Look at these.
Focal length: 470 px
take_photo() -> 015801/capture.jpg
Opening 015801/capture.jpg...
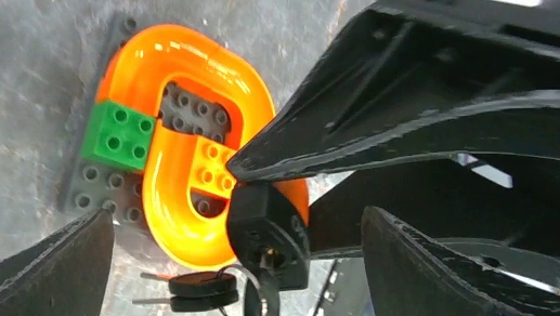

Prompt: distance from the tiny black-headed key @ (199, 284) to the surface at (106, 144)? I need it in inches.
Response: That's roughly 4.6 inches.

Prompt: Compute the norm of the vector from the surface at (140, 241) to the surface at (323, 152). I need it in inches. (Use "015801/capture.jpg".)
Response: My estimate is 6.9 inches.

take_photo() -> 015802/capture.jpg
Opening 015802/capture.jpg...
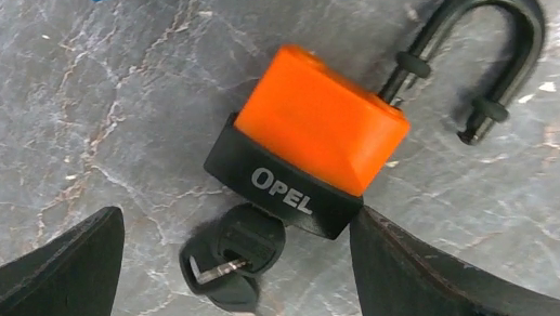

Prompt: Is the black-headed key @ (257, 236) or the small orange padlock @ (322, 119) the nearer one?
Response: That's the small orange padlock.

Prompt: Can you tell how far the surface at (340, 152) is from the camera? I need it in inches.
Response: 5.1 inches, roughly.

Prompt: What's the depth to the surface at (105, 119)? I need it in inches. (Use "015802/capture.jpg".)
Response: Roughly 6.1 inches from the viewpoint.

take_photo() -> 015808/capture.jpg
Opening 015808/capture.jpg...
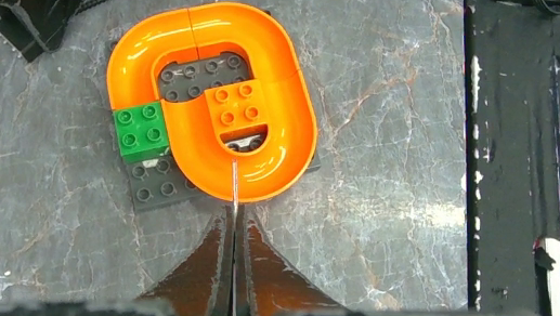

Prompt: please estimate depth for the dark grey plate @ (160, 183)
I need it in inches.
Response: 12.0 inches, roughly.

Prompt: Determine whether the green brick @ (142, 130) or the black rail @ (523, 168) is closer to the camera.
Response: The green brick is nearer.

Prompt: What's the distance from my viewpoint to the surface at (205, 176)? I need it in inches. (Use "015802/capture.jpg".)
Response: About 6.3 inches.

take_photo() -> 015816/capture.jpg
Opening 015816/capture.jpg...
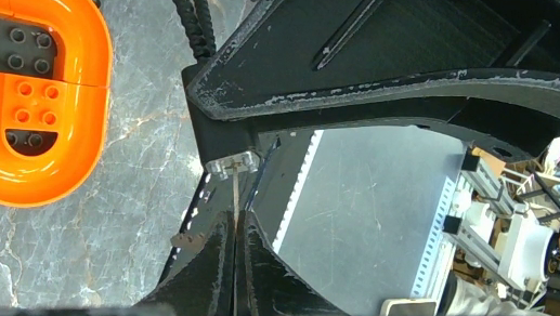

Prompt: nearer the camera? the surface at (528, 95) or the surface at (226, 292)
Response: The surface at (226, 292), I think.

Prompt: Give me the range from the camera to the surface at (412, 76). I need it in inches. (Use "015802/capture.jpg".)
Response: Its depth is about 5.3 inches.

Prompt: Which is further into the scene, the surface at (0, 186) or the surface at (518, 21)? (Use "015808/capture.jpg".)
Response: The surface at (518, 21) is further away.

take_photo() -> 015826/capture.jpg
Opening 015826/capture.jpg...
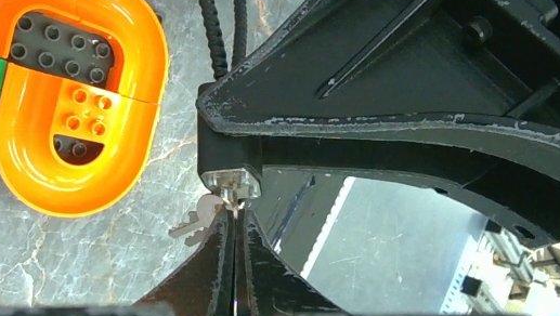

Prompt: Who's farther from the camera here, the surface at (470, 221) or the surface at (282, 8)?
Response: It would be the surface at (470, 221).

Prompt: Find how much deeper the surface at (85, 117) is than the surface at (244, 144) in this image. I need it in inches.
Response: 4.8 inches.

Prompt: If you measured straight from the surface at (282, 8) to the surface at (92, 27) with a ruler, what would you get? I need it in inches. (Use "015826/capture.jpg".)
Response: 7.4 inches or so.

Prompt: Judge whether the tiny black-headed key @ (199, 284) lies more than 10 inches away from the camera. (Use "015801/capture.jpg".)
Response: no

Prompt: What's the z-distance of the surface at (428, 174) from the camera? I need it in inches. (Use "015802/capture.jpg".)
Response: 5.9 inches from the camera.

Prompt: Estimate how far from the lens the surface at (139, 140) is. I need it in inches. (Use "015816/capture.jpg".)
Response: Close to 14.2 inches.

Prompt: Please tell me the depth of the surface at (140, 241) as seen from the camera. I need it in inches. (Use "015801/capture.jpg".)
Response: Looks like 11.2 inches.

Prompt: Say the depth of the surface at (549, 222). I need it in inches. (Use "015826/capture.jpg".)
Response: It's 6.3 inches away.

